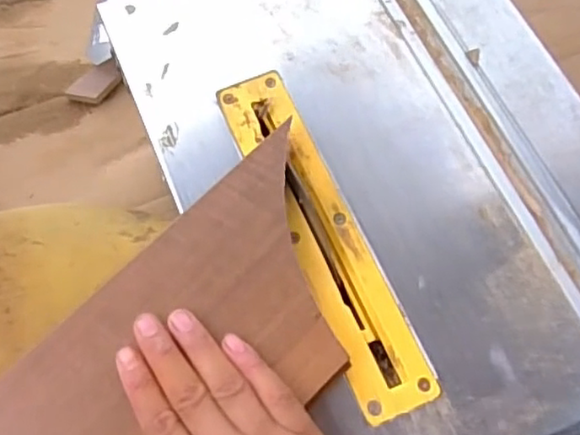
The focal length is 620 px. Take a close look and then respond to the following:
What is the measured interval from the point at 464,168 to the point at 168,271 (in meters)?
0.212

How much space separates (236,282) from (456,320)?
0.139m

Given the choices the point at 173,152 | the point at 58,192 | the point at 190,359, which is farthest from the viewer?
the point at 58,192

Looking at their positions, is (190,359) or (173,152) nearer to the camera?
(190,359)

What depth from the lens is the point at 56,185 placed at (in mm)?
679

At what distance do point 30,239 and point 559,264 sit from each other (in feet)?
1.148

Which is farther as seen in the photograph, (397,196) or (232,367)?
(397,196)

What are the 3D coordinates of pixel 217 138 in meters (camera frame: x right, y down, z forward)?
(-0.052, -0.056, 0.430)

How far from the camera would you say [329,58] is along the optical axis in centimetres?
45.4

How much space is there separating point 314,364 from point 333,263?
2.75 inches

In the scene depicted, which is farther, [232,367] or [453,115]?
[453,115]

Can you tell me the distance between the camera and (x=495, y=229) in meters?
0.430

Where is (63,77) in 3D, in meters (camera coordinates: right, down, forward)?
(-0.274, -0.168, 0.704)

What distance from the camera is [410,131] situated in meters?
0.444

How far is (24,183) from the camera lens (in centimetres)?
66.8

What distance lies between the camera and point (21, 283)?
1.299 ft

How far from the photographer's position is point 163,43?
445 millimetres

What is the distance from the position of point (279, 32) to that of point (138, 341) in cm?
24.3

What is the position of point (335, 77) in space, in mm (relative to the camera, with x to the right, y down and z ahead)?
(31, -103, 451)

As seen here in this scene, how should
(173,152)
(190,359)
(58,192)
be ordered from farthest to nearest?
(58,192) → (173,152) → (190,359)

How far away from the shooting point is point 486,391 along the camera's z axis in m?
0.403

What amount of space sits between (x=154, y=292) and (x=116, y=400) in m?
0.065

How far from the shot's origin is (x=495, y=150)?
0.450 metres
